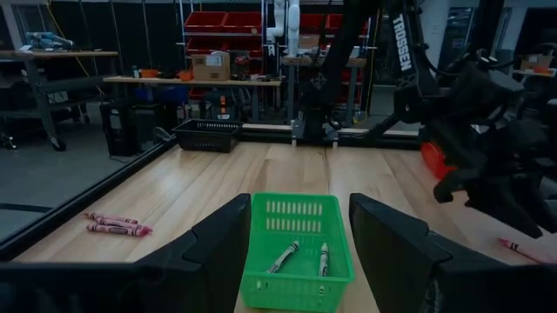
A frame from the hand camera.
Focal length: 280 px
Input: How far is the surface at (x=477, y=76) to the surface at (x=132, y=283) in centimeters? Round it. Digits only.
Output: 45
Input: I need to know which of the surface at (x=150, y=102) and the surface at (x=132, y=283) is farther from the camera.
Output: surface at (x=150, y=102)
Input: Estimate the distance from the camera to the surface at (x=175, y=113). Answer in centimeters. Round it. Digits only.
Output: 300
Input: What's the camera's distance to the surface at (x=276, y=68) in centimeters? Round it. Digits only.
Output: 280
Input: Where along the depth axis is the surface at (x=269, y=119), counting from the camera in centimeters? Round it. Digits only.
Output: 322
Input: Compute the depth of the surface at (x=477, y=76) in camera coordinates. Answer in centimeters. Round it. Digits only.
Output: 37
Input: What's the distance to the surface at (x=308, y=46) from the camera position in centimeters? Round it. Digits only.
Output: 260
